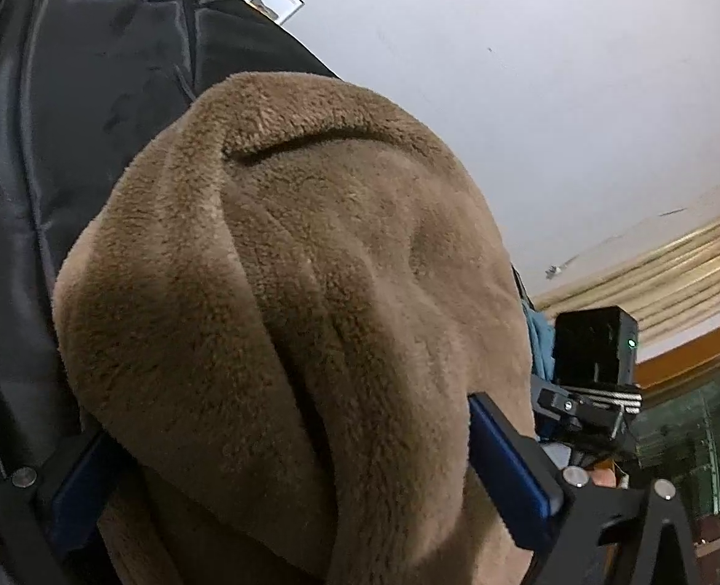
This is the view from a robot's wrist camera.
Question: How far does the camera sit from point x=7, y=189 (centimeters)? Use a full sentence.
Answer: From where the picture was taken, point x=7, y=189 is about 8.0 cm away.

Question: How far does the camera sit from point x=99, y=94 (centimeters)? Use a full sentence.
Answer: From where the picture was taken, point x=99, y=94 is about 12.1 cm away.

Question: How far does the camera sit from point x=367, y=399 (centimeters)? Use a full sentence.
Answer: From where the picture was taken, point x=367, y=399 is about 8.2 cm away.

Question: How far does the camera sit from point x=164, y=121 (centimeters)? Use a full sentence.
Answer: From where the picture was taken, point x=164, y=121 is about 14.9 cm away.

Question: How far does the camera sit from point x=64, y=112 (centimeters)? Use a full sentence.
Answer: From where the picture was taken, point x=64, y=112 is about 10.4 cm away.

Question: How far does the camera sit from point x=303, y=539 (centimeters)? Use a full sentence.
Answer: From where the picture was taken, point x=303, y=539 is about 7.9 cm away.

